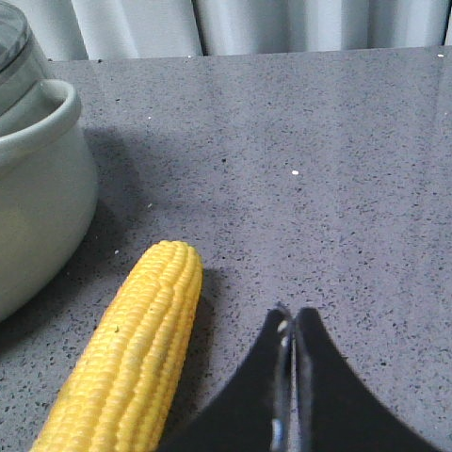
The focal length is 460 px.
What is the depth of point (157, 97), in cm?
50.8
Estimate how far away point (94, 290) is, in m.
0.303
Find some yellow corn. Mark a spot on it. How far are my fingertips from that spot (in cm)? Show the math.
Where the fingertips would meet: pixel (294, 341), depth ~ 11.7 cm
Yellow corn: pixel (111, 407), depth ~ 19.3 cm
Ahead = object depth - fingertip depth = 19.3 - 11.7 = 7.6 cm
Right of the fingertips ~ -7.5 cm
Down from the fingertips ~ 4.7 cm
Straight-line distance = sqrt(ahead**2 + right**2 + down**2) = sqrt(7.6**2 + (-7.5)**2 + 4.7**2) = 11.7 cm
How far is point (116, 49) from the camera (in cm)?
59.3
